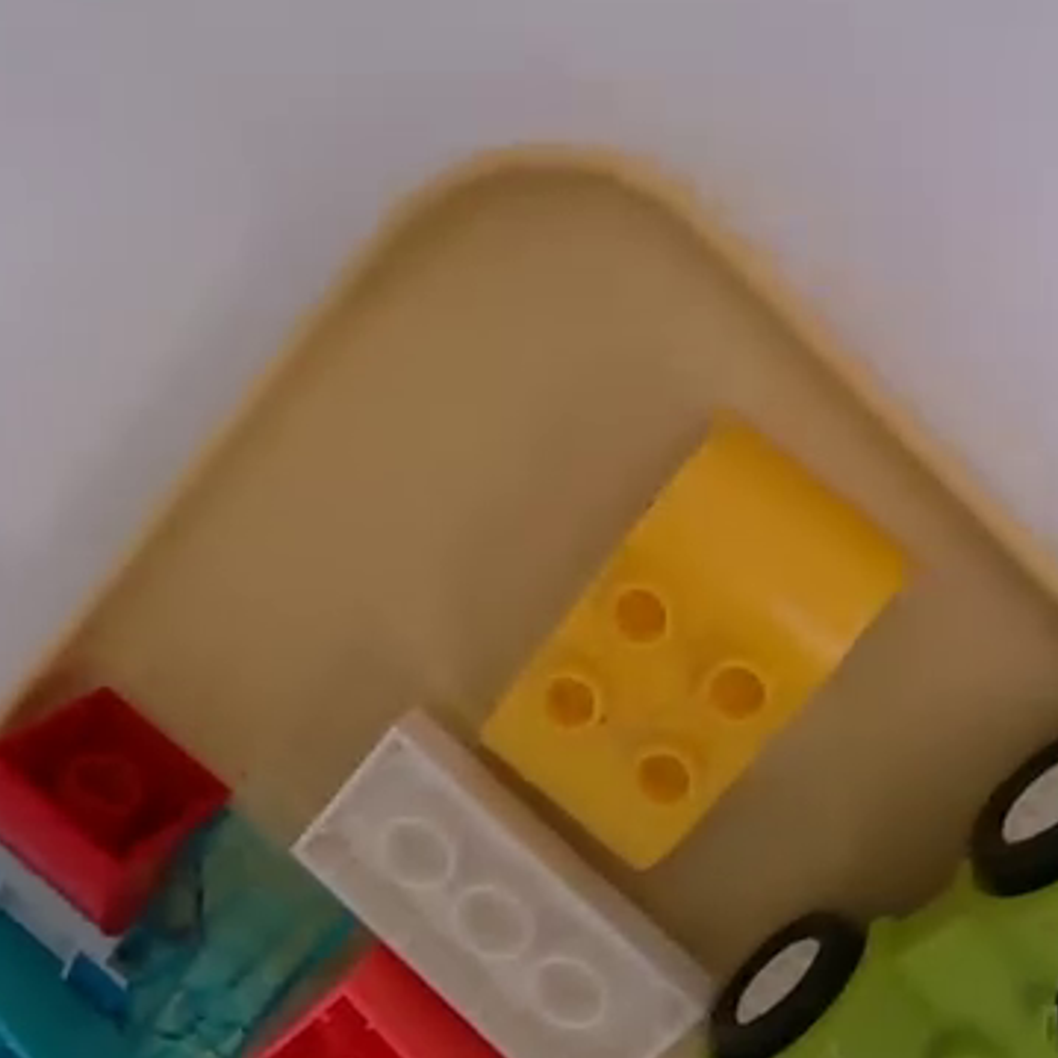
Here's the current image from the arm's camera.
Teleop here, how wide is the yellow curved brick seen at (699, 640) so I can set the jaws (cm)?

3.1

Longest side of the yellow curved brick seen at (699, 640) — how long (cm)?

5.9

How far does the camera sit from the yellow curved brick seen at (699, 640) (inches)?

5.9

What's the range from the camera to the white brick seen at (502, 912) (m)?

0.179

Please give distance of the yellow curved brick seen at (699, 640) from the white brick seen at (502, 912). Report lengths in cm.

5.8

